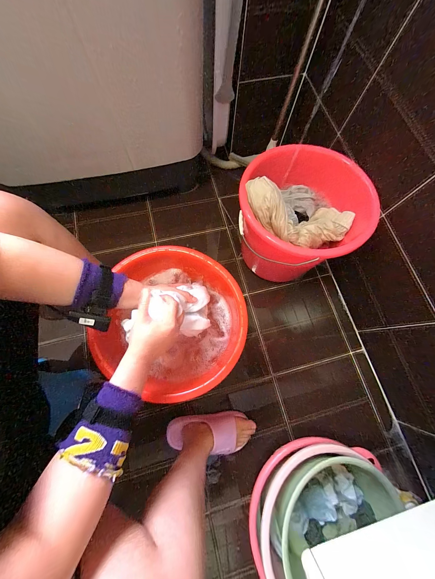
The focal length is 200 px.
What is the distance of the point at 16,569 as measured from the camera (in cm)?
17.4

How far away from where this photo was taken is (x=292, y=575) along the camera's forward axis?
45.0 cm

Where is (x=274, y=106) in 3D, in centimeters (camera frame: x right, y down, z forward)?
(20.8, -66.7, 74.3)

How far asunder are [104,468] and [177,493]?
190 millimetres

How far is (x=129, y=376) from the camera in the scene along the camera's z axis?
1.049 ft

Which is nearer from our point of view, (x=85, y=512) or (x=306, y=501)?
(x=85, y=512)

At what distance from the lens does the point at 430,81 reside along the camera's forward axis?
48.4cm

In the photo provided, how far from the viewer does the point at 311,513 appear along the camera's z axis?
0.512 m

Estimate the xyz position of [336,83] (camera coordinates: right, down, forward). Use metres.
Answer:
(0.306, -0.533, 0.527)

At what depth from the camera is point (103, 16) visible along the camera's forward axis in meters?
0.389

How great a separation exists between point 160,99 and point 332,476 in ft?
3.633

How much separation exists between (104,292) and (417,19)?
80.9 centimetres

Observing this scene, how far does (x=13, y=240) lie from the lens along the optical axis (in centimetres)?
28.8

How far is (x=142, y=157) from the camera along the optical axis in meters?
0.663

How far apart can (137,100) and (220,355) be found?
70.5 cm

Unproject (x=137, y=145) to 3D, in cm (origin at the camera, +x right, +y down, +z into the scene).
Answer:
(-24.9, -44.8, 63.3)

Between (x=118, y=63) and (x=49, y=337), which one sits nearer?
(x=118, y=63)

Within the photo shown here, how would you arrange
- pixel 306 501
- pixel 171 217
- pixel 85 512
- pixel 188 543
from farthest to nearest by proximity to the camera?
pixel 171 217 → pixel 306 501 → pixel 188 543 → pixel 85 512

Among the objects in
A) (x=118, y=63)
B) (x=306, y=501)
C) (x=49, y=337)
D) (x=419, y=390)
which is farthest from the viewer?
(x=49, y=337)

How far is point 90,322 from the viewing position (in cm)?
37.7

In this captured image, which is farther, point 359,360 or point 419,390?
point 359,360

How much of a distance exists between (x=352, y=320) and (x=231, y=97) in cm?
89.3

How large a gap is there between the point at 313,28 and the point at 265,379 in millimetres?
974
